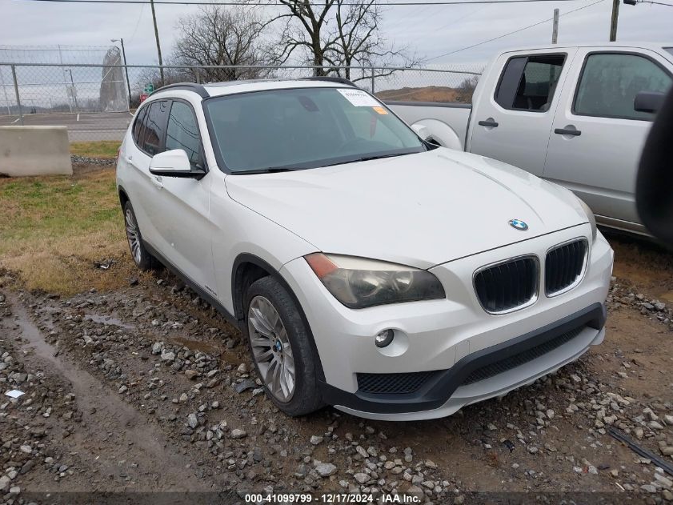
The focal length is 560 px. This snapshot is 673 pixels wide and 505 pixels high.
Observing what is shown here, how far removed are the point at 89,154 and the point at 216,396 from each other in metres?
12.5

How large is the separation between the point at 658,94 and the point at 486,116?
2.00 meters

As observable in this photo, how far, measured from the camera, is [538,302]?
2.75m

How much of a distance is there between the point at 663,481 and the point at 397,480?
3.97 feet

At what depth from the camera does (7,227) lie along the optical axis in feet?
24.7

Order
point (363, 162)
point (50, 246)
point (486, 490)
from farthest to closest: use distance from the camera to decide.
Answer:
1. point (50, 246)
2. point (363, 162)
3. point (486, 490)

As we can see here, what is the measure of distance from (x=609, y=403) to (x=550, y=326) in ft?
2.48

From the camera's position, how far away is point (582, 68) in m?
5.37

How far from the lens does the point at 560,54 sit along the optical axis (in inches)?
221

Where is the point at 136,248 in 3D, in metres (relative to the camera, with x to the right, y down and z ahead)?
(-2.01, -0.04, 5.67)

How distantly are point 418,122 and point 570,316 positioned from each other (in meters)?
4.45

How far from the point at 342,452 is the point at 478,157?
7.64ft

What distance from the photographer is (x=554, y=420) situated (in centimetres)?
303

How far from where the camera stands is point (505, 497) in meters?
2.51

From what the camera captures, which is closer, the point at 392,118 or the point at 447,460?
the point at 447,460

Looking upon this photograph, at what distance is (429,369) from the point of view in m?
2.54

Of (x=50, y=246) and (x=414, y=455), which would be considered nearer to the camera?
(x=414, y=455)

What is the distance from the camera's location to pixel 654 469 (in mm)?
2662

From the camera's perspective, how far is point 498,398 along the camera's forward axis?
3.20 meters

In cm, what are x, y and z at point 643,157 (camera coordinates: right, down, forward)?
(62, -19, 114)

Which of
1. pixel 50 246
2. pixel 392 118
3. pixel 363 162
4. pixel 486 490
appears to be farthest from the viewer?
pixel 50 246

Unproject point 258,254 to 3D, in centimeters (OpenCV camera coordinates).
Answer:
(-40, 1, 294)

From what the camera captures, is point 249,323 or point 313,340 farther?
point 249,323
